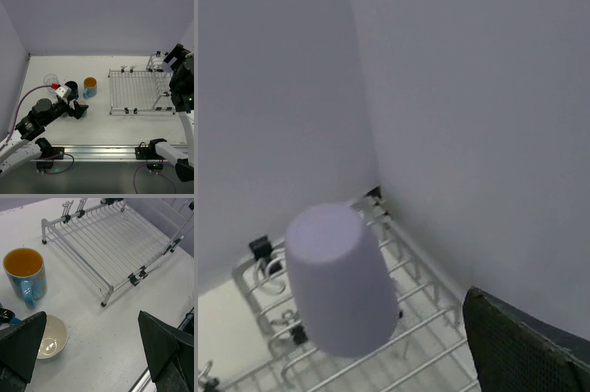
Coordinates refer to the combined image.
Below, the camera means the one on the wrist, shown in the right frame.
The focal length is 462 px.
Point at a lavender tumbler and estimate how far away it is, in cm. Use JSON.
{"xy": [341, 280], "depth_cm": 28.7}
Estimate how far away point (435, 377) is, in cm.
57.2
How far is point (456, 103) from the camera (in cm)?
49.3
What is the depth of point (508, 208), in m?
0.50
